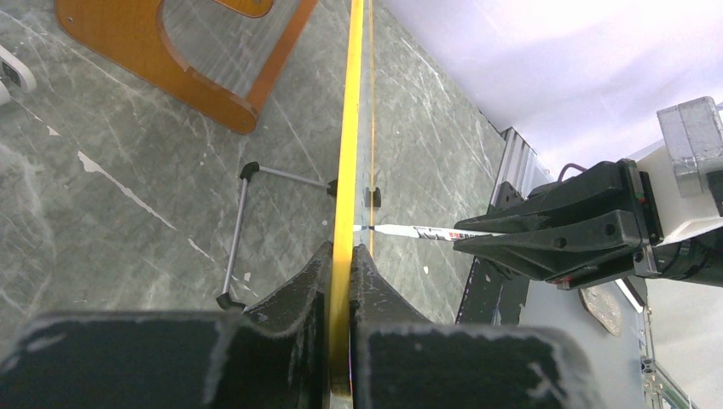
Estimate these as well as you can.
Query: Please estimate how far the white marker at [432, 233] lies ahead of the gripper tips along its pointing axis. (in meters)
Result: 0.090 meters.
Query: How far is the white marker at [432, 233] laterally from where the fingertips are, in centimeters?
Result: Right 6.3 centimeters.
